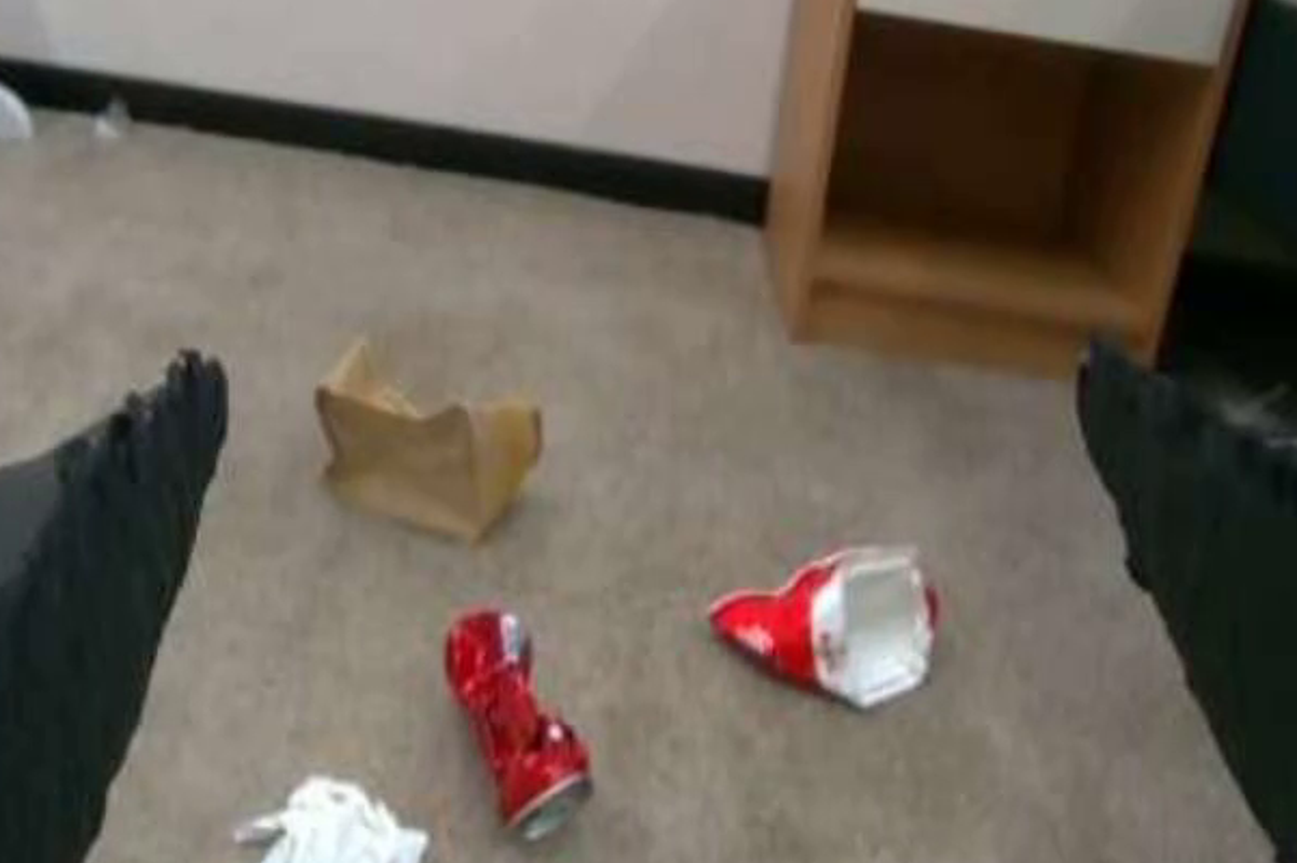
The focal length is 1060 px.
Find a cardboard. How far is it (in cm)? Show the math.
Location: (445, 469)
Endpoints: (315, 407), (521, 484)
Apparent size = sqrt((521 - 315)**2 + (484 - 407)**2) = 220 px
True size ~ 16.4 cm
Depth = focal length * true size / apparent size = 1060 * 16.4 / 220 = 79.0 cm
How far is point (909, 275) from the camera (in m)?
1.18
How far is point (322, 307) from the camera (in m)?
1.12
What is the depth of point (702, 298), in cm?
125.9
